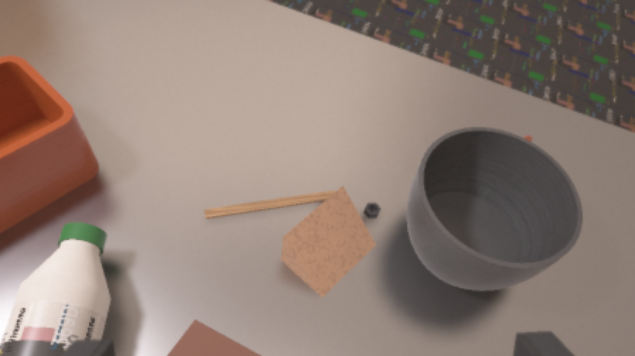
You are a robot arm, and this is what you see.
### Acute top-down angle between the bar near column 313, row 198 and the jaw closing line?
14 deg.

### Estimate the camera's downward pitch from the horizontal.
54 deg.

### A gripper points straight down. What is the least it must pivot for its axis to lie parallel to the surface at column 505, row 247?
90 deg.

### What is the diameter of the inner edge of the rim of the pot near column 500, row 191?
12.1 cm.

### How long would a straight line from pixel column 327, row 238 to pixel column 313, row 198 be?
5.6 cm.

